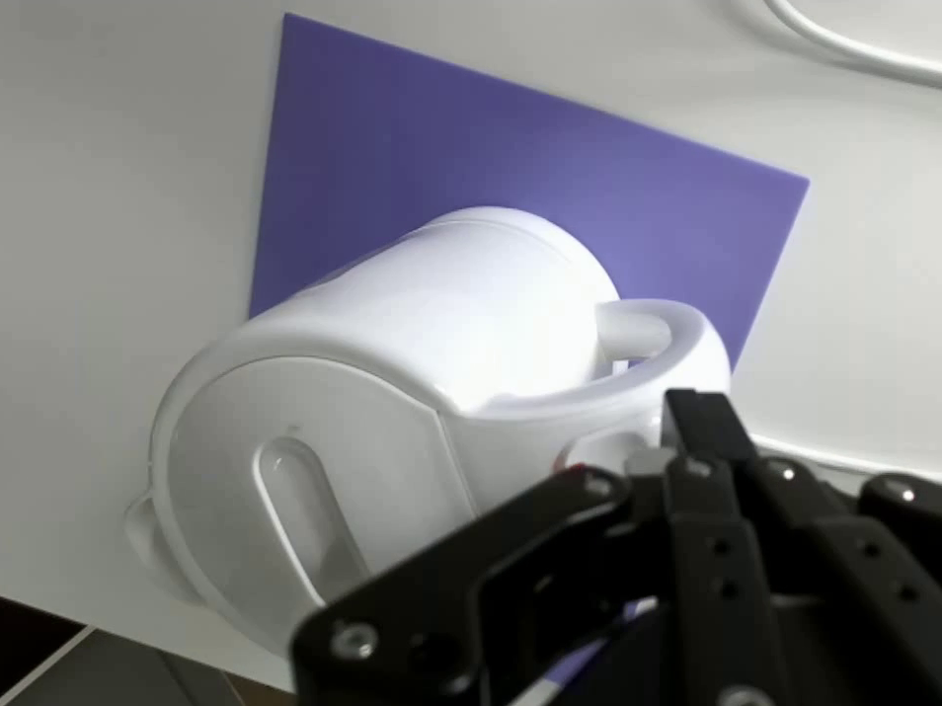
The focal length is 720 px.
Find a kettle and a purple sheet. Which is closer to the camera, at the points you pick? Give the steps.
Kettle: at (400, 396), depth: about 19.7 cm
Purple sheet: at (413, 139), depth: about 35.7 cm
Compare the depths: 19.7 < 35.7
Closer: kettle
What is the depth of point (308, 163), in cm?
37.3
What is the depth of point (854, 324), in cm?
34.3
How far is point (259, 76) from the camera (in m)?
0.36
